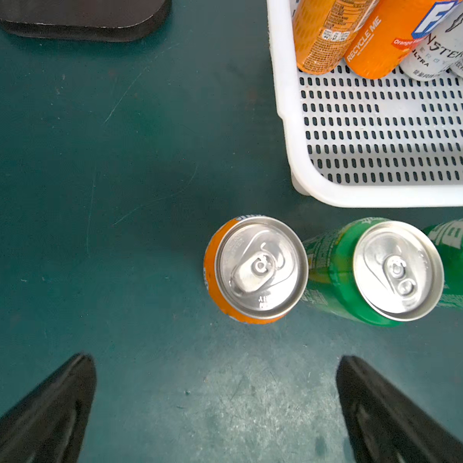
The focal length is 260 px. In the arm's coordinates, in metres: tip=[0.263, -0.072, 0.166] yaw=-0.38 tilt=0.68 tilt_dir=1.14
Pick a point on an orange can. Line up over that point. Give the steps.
Orange can: pixel (256, 267)
Going straight down, the gripper lands at: (209, 318)
Offset right in the picture ~ 0.024 m
Offset up in the picture ~ 0.037 m
Picture right, in the arm's axes = (cos(yaw), sin(yaw)) = (cos(-0.38), sin(-0.38)) = (0.929, -0.371)
Picture up, in the arm's axes = (-sin(yaw), cos(yaw)) = (0.371, 0.929)
Move = offset right * picture right + offset up * picture up = 0.024 * (0.929, -0.371) + 0.037 * (0.371, 0.929) = (0.036, 0.025) m
New position = tip + move = (0.263, -0.072) + (0.036, 0.025) = (0.299, -0.047) m
Length of the move = sqrt(0.036**2 + 0.025**2) = 0.044 m
Lined up before moving (within 0.02 m)? 0.044 >= 0.02, so no
